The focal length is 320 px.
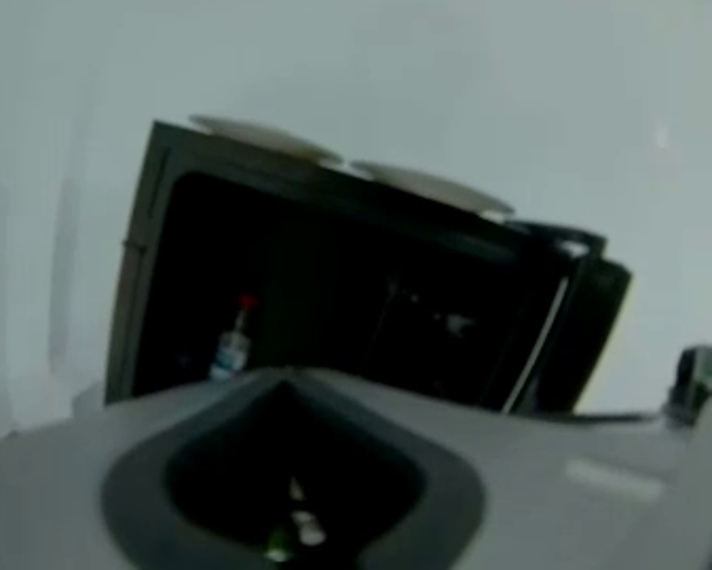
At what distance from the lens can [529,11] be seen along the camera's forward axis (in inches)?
19.24

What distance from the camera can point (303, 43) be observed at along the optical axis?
47.4cm

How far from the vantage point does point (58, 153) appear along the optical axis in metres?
0.444

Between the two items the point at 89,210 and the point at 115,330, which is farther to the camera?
the point at 89,210

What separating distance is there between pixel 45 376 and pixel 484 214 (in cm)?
97.2

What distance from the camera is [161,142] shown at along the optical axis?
0.203 metres

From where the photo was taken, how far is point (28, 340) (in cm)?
54.5

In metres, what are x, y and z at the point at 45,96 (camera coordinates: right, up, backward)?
(-0.667, 0.391, -0.401)

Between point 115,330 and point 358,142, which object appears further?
point 358,142

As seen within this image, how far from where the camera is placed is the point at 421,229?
0.249m

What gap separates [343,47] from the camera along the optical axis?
486 millimetres

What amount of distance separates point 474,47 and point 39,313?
3.656 feet

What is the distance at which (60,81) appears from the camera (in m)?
0.402

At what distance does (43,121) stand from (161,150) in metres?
0.608

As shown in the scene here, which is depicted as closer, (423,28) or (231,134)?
(231,134)

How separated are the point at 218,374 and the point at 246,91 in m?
0.527

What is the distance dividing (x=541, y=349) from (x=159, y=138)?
36.3cm

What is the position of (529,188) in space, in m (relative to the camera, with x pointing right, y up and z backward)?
(0.347, 0.173, -0.596)

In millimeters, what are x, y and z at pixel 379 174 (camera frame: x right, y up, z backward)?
(20, 84, -237)

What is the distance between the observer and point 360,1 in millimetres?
459

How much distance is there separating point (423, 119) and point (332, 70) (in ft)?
0.628
